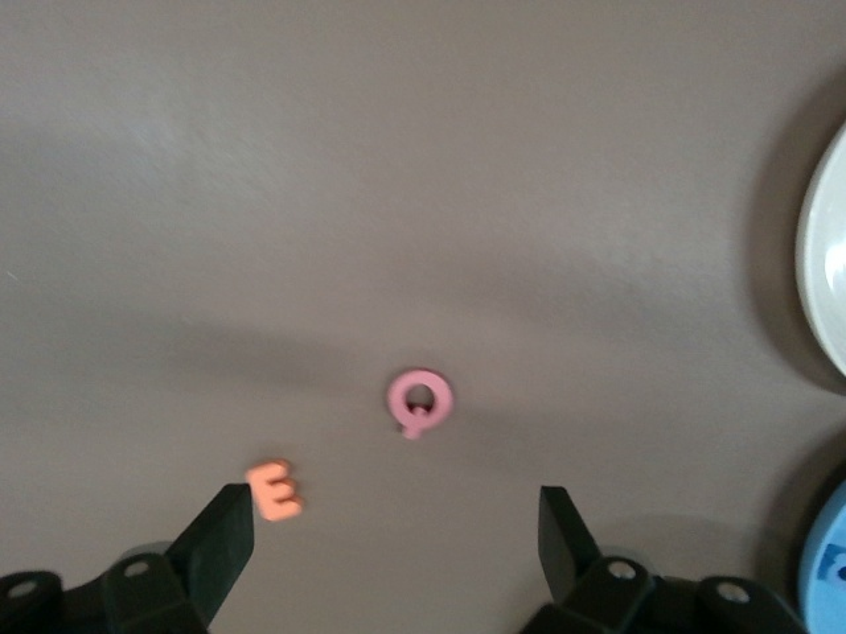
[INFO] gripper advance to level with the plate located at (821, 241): 10.7 cm.
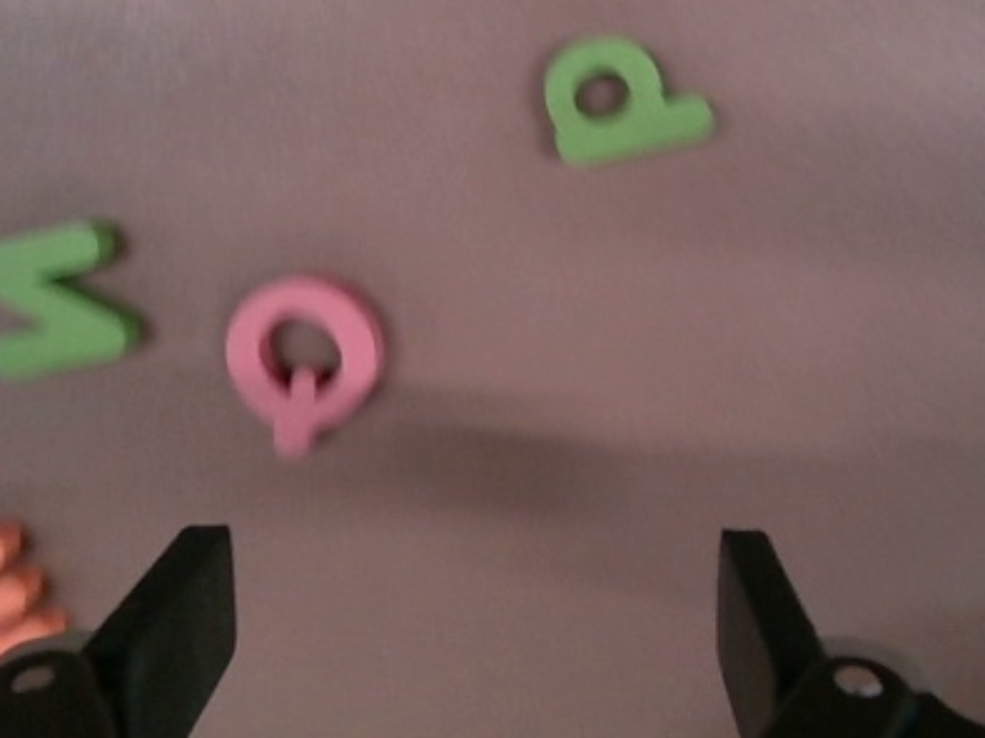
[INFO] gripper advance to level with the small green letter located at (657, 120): 4.2 cm.
